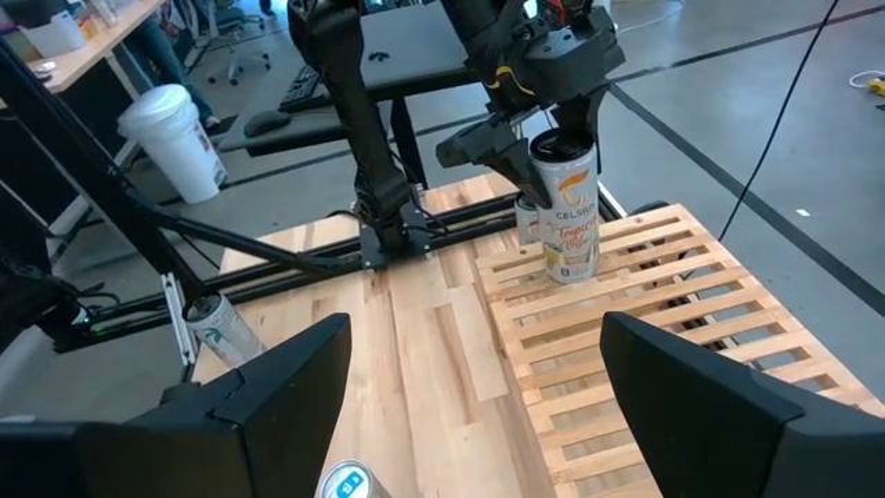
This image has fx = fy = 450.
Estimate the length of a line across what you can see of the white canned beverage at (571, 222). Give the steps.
Physical size ≈ 15.5 cm
Edge pixels: (560, 131), (578, 280)
Size in pixels = sqrt((578 - 560)^2 + (280 - 131)^2) = 150 px
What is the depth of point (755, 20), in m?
3.149
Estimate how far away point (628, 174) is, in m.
2.188
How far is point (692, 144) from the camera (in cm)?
226.5
